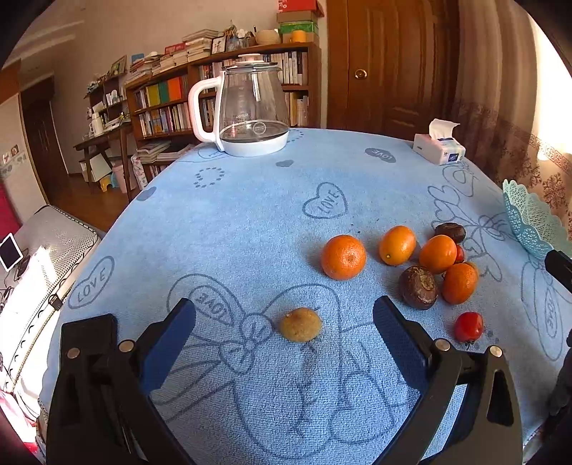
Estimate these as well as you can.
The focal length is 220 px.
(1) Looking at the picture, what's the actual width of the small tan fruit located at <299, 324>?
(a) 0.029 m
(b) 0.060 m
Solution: (a)
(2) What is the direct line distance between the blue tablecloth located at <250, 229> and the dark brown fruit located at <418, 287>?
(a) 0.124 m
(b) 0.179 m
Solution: (b)
